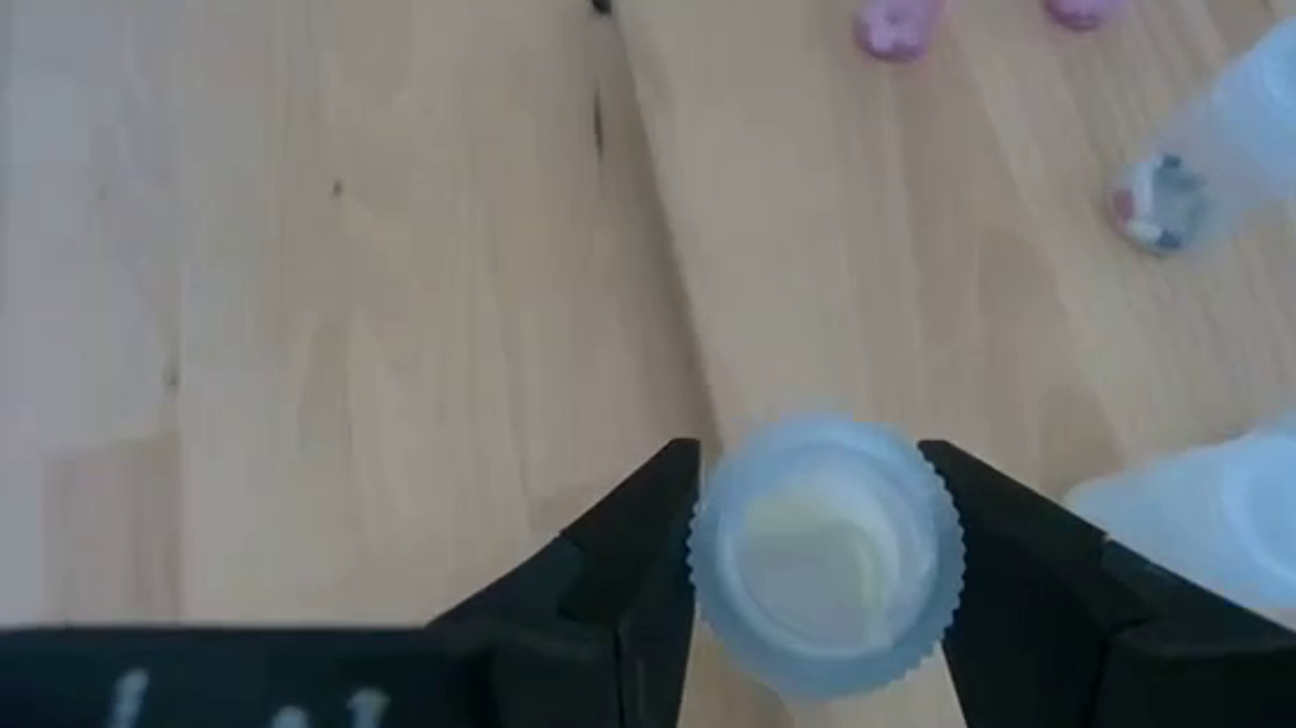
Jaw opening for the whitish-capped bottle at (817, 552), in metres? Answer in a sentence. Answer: Edge to edge, the whitish-capped bottle at (817, 552) spans 0.031 metres.
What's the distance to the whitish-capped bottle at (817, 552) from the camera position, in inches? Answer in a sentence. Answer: Along the camera's viewing axis, the whitish-capped bottle at (817, 552) is 3.2 inches out.
